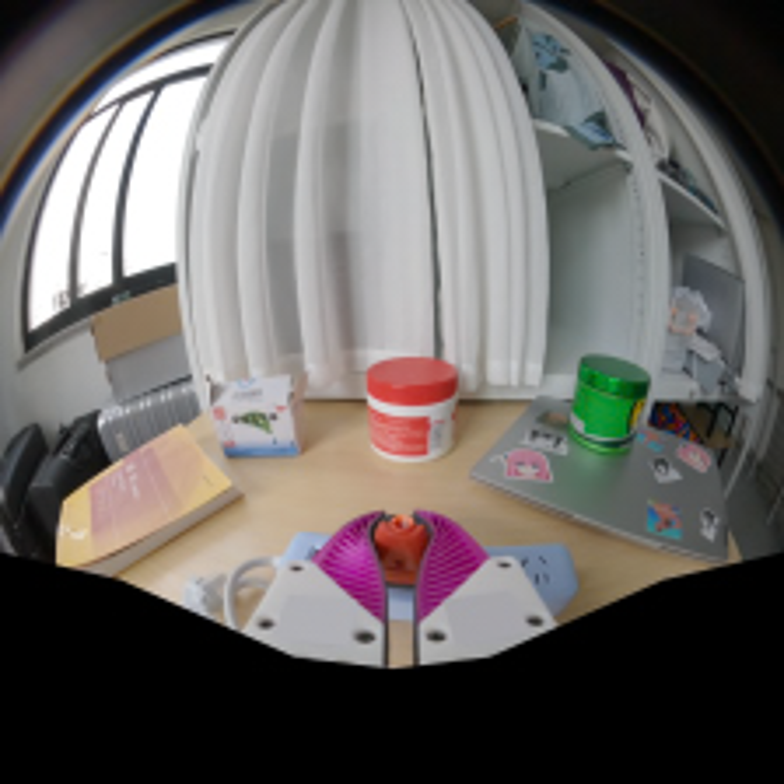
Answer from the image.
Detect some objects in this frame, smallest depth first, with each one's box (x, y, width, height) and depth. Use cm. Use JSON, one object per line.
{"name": "light blue power strip", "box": [280, 532, 298, 88], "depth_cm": 14.3}
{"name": "green jar", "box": [570, 354, 81, 98], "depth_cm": 24.8}
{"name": "red and white jar", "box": [368, 357, 90, 105], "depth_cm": 28.5}
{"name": "cardboard box", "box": [210, 374, 98, 84], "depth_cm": 31.2}

